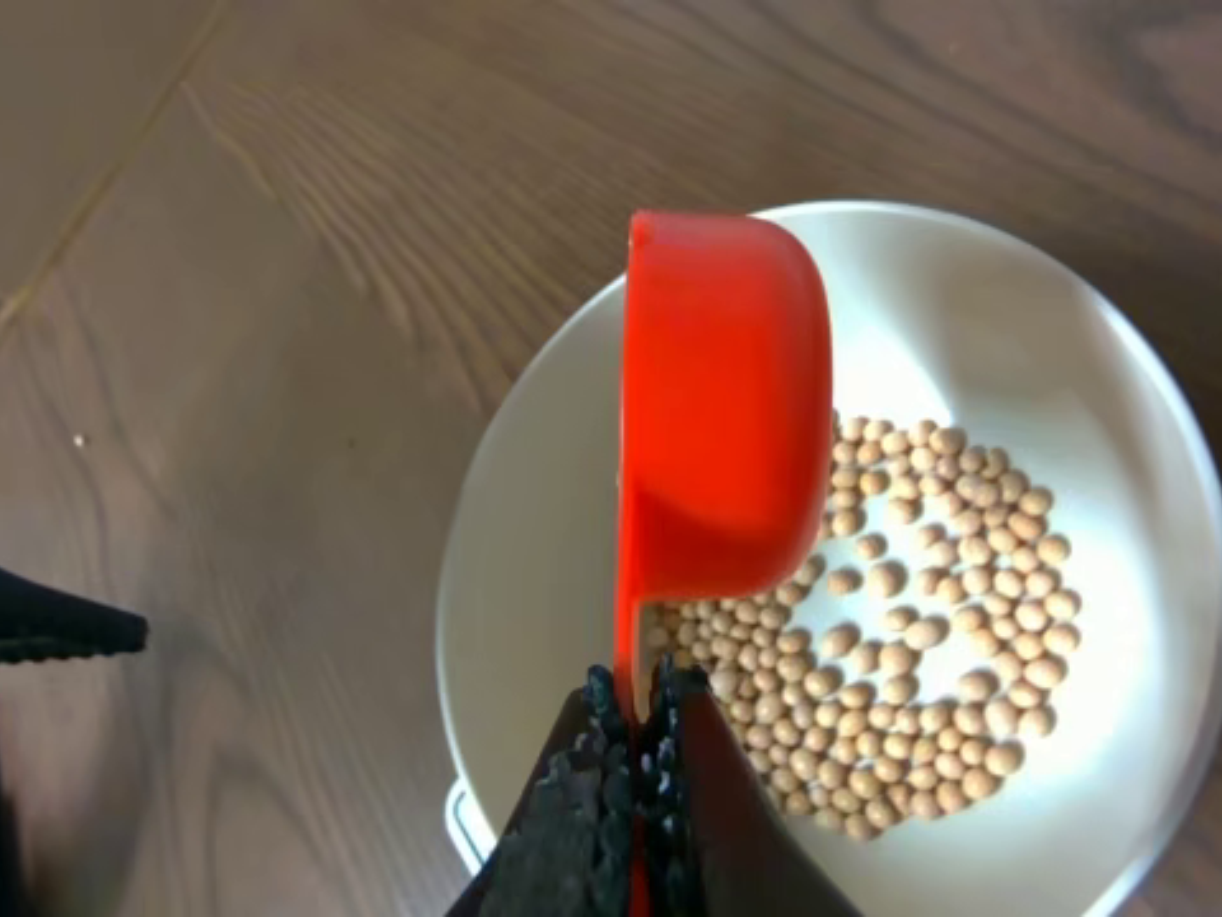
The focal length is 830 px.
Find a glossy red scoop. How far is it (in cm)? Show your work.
Position in the image: (729, 383)
Opposite edges: (620, 462), (829, 467)
Size in the image = √((829 − 620)² + (467 − 462)²) = 209 px
True size ≈ 2.6 cm
Depth = focal length × true size / size in the image = 830 × 2.6 / 209 = 10.3 cm
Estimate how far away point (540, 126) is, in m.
0.428
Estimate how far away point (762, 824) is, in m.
0.063
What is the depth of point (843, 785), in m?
0.202
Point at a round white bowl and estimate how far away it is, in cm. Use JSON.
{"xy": [548, 510], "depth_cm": 23.0}
